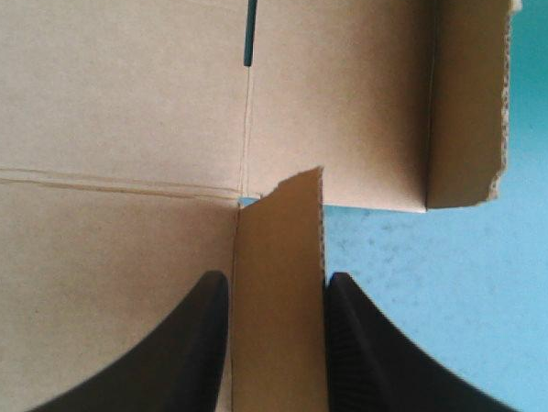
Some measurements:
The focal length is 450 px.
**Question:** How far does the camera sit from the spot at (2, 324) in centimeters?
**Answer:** 16.6 centimeters

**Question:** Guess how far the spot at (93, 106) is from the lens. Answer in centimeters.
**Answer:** 17.6 centimeters

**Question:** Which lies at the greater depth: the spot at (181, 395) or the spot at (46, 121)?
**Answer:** the spot at (46, 121)

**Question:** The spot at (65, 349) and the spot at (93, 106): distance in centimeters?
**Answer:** 9.2 centimeters

